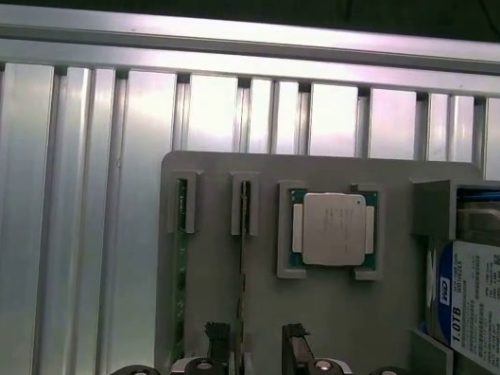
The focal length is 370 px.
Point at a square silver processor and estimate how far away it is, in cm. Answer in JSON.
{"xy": [332, 215], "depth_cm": 22.1}
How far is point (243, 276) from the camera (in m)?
0.225
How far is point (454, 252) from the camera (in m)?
0.203
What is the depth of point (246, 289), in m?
0.230
